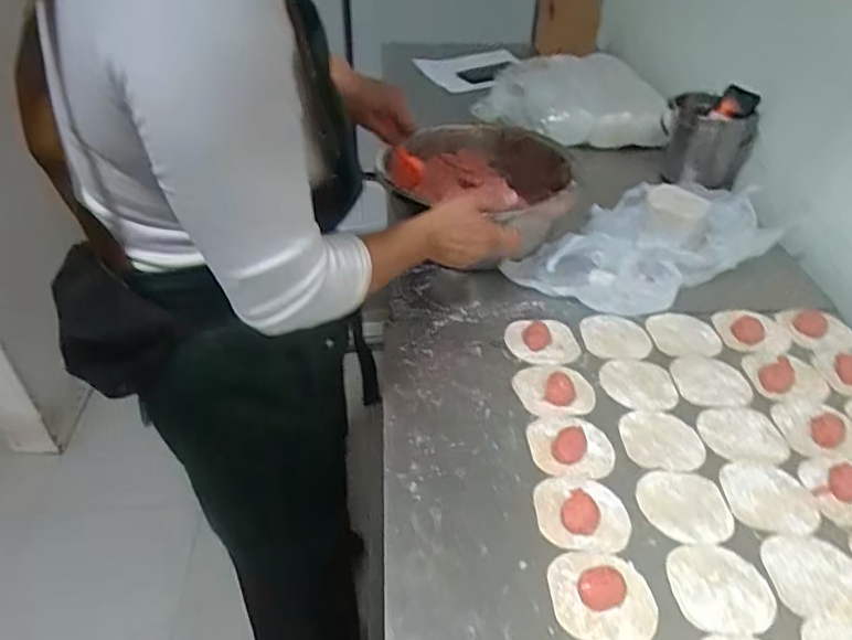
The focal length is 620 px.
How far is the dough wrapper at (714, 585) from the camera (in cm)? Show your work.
Edge pixels: (671, 590), (771, 590)
Real size ≈ 8.7 cm
Apparent size = 771 - 671 = 100 px
Depth = focal length · real size / apparent size = 620 · 8.7 / 100 = 53.9 cm
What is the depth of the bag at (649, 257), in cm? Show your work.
Edge pixels: (499, 268), (781, 230)
Real size ≈ 41.3 cm
Apparent size = √((781 - 499)² + (268 - 230)²) = 285 px
Depth = focal length · real size / apparent size = 620 · 41.3 / 285 = 89.8 cm
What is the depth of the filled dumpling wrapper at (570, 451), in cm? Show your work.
Edge pixels: (526, 441), (614, 449)
Real size ≈ 9.2 cm
Apparent size = √((614 - 526)² + (449 - 441)²) = 88 px
Depth = focal length · real size / apparent size = 620 · 9.2 / 88 = 64.8 cm
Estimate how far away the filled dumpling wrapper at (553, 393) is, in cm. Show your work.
Edge pixels: (513, 391), (594, 390)
Real size ≈ 9.2 cm
Apparent size = √((594 - 513)² + (391 - 390)²) = 81 px
Depth = focal length · real size / apparent size = 620 · 9.2 / 81 = 70.4 cm
